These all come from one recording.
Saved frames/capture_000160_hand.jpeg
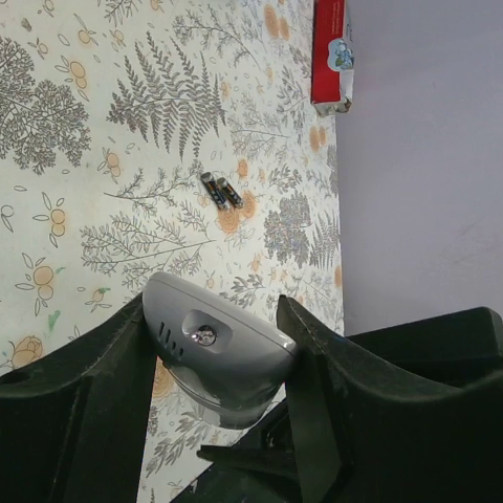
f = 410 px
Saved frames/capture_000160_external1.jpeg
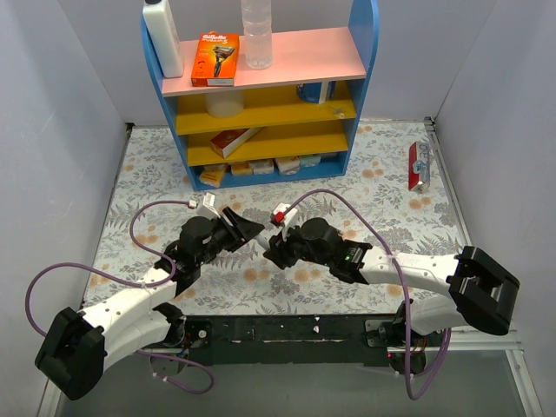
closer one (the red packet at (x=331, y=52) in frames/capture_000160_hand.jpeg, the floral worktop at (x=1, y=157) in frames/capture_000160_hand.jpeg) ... floral worktop
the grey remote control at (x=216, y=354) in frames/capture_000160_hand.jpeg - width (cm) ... 4
